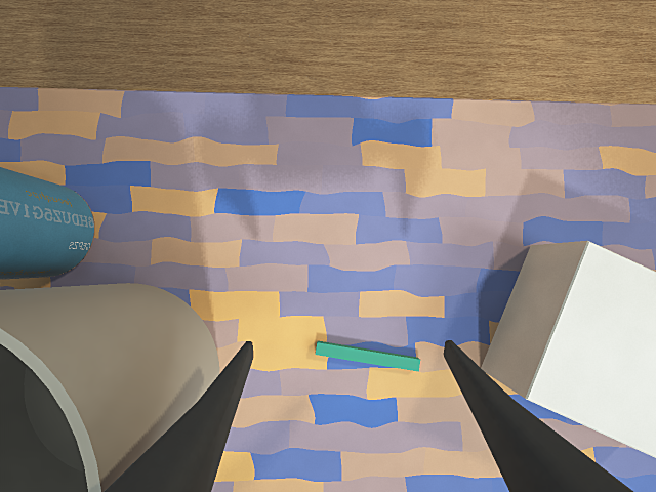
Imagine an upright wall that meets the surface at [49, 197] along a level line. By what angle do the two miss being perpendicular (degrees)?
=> 90°
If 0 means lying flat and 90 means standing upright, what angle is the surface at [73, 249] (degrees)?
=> 90°
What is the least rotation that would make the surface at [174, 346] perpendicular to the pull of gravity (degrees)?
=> 88°
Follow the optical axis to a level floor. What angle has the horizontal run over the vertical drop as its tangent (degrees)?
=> 4°
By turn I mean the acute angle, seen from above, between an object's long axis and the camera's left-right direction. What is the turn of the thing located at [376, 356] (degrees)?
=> 10°
